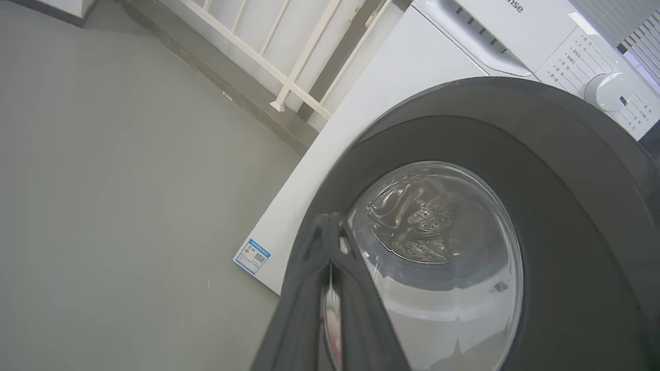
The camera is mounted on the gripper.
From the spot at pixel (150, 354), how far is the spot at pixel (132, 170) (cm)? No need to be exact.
47
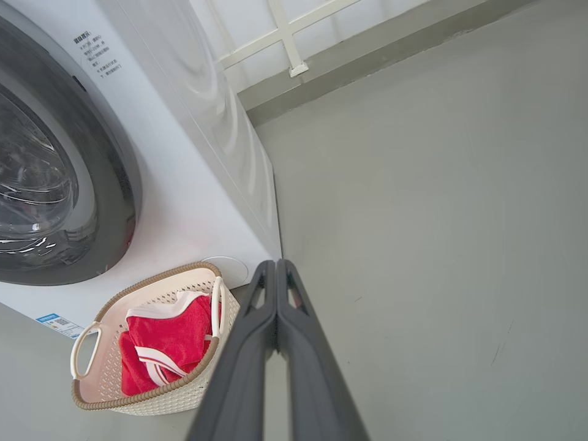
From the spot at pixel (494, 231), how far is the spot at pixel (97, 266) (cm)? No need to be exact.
65
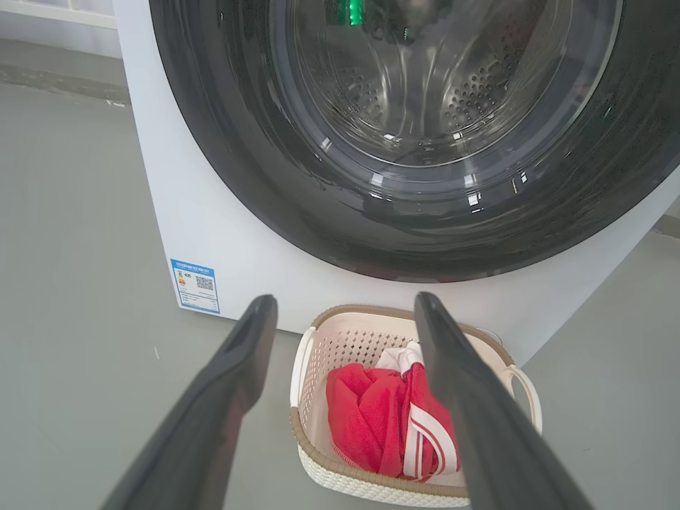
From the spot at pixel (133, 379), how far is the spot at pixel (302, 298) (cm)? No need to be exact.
26
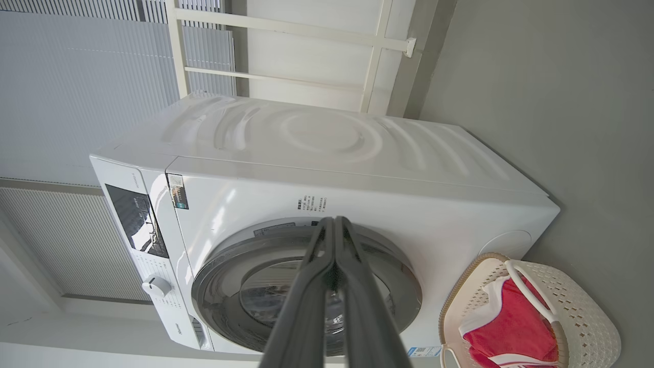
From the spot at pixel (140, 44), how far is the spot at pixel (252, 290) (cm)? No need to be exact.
115
